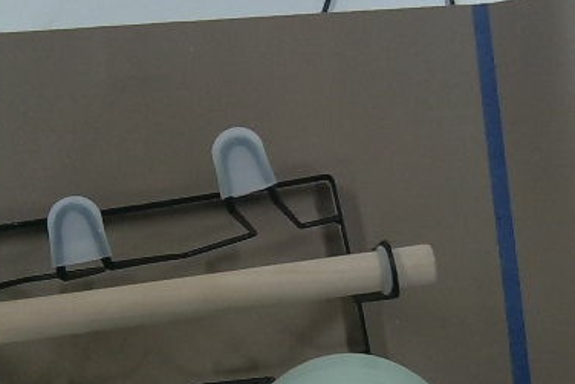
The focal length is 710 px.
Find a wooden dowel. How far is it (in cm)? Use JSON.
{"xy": [95, 309], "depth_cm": 23.3}
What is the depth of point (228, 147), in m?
0.26
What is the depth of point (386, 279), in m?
0.23
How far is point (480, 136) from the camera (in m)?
0.43
